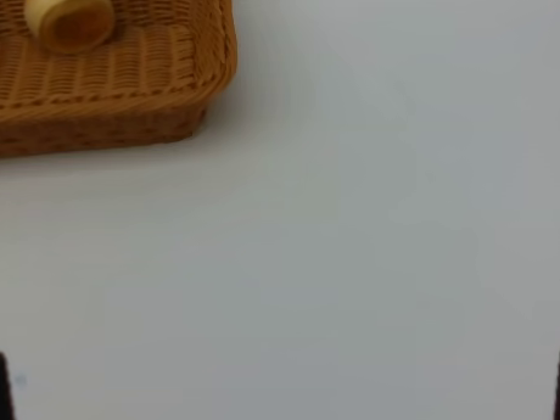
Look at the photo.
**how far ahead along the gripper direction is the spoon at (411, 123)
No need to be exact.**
I can't tell, because I don't see any spoon.

**how far r the fingers from the light tan wicker basket at (175, 99)
No need to be exact.**
about 389 mm

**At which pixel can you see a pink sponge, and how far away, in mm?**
I don't see the pink sponge anywhere in the frame.

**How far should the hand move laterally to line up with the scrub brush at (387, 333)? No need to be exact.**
The camera can't see the scrub brush from here.

